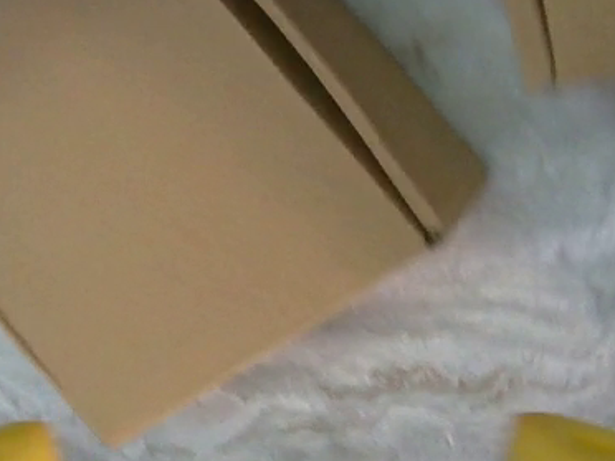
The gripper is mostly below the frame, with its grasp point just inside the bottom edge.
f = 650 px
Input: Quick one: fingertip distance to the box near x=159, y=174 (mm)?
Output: 112 mm
